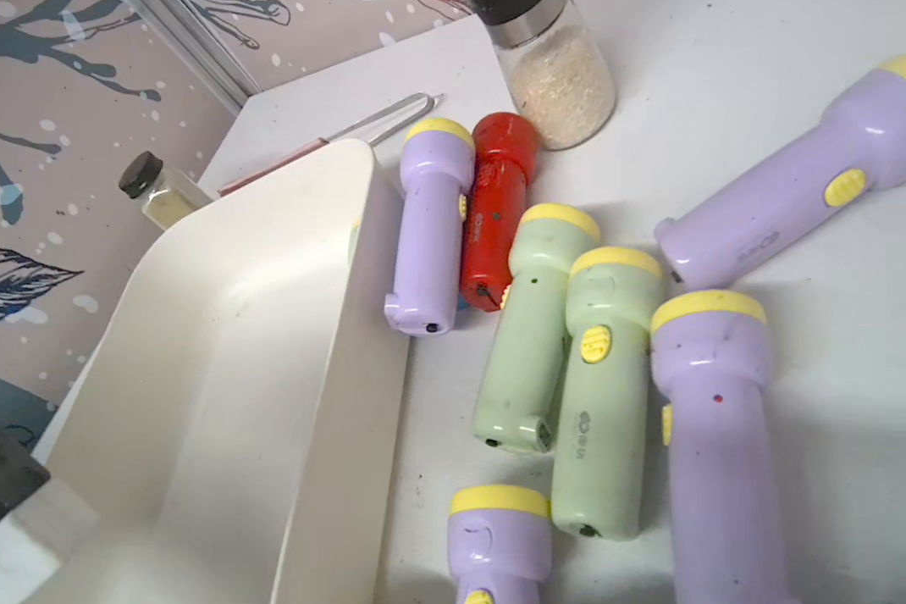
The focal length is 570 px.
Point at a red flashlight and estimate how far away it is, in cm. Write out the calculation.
Location: (505, 137)
Edges: (491, 311), (509, 113)
Size in pixels = √((509 − 491)² + (311 − 113)²) = 199 px
Actual size ≈ 12.4 cm
Distance = focal length × actual size ÷ size in pixels = 570 × 12.4 ÷ 199 = 35.5 cm
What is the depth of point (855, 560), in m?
0.201
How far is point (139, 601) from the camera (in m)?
0.386
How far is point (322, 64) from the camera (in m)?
0.736
